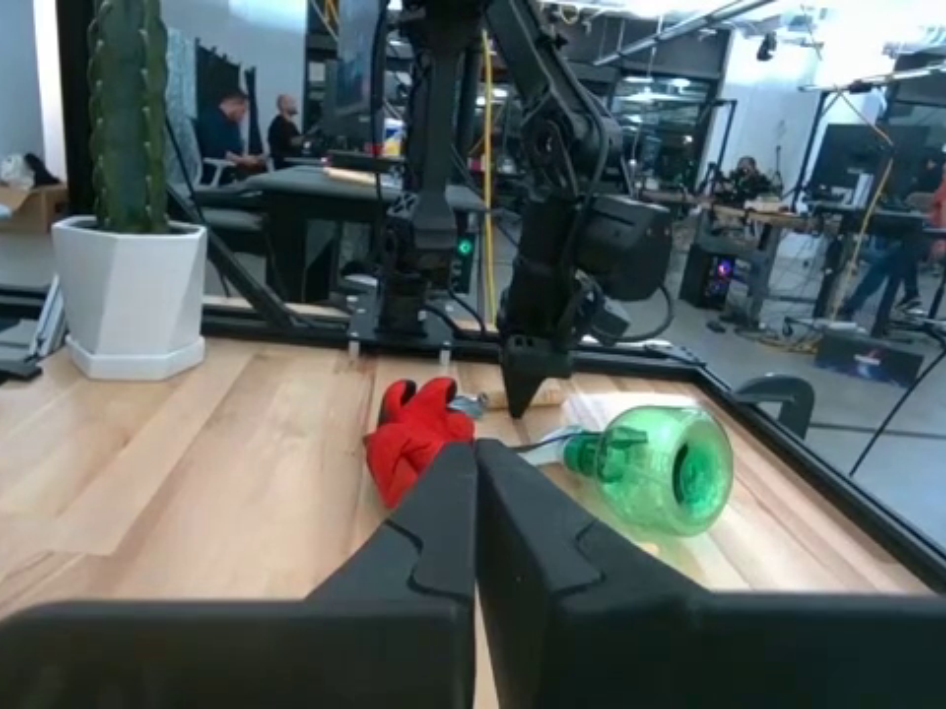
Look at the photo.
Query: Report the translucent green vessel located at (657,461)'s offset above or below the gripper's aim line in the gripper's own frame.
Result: Down by 6.1 in
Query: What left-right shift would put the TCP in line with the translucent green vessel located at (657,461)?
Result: Right by 5.9 in
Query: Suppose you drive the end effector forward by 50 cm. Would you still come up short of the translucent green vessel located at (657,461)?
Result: No
